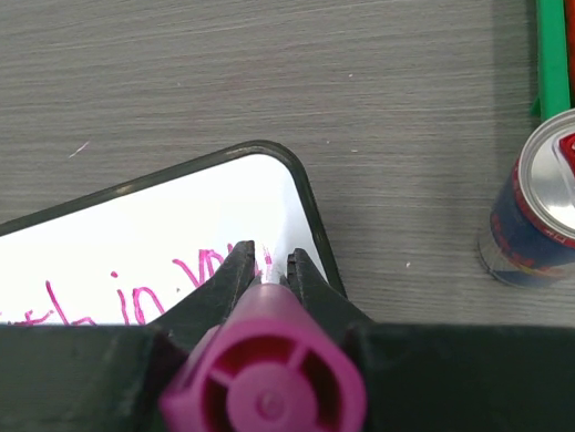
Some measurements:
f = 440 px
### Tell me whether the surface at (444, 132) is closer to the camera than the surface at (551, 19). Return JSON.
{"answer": false}

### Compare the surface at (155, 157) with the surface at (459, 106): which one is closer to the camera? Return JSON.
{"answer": "surface at (459, 106)"}

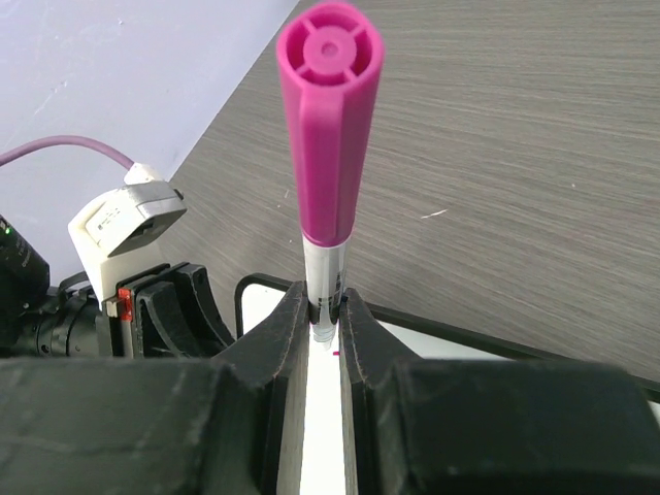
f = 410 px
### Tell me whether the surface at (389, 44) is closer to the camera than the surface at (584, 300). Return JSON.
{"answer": false}

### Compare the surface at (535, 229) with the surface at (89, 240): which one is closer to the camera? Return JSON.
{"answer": "surface at (89, 240)"}

